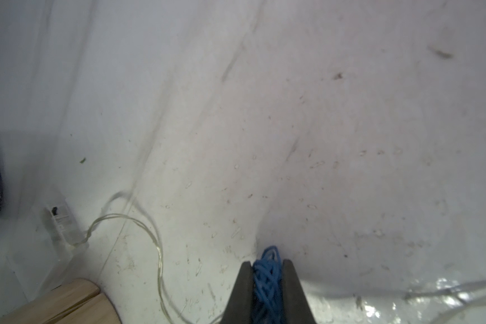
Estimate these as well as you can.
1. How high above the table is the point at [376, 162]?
0.0 centimetres.
